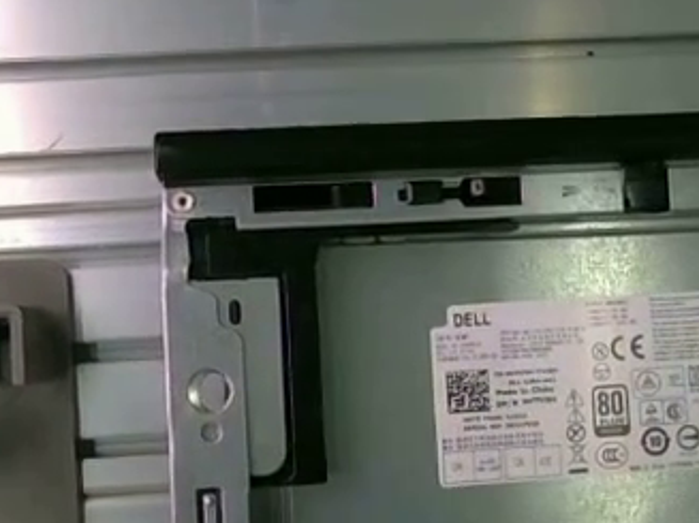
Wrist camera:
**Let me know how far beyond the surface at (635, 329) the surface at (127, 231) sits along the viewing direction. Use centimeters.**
13.8 centimeters

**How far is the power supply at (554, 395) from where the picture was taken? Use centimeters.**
20.4 centimeters

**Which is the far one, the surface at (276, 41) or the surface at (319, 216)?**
The surface at (276, 41)

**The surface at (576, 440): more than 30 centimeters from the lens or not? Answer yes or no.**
No

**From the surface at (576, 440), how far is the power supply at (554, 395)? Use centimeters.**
1.2 centimeters

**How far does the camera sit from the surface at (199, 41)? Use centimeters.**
35.6 centimeters

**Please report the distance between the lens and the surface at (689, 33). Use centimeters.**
38.8 centimeters

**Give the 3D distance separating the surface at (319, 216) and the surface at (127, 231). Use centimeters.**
17.8 centimeters

